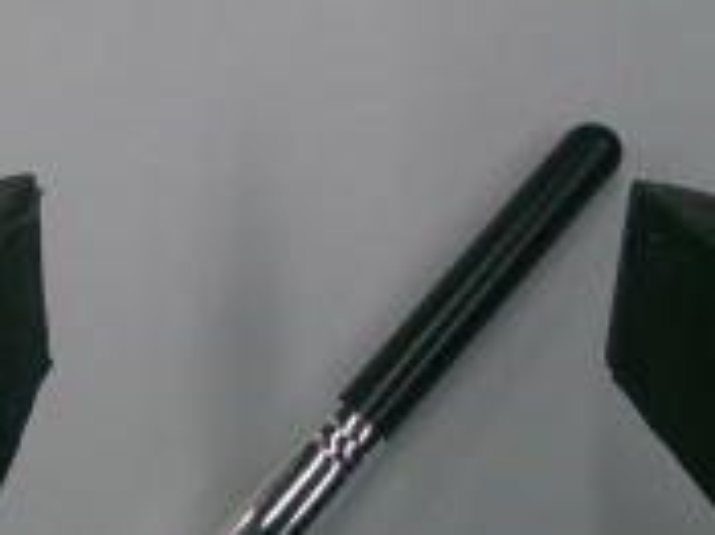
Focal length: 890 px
- Using depth, how far is the spot at (426,504) from the spot at (447,247)? Reply in plain English.
- The spot at (447,247) lies at a distance from the spot at (426,504) of about 0.050 meters.
- Any brush in view? Return a boolean.
- true
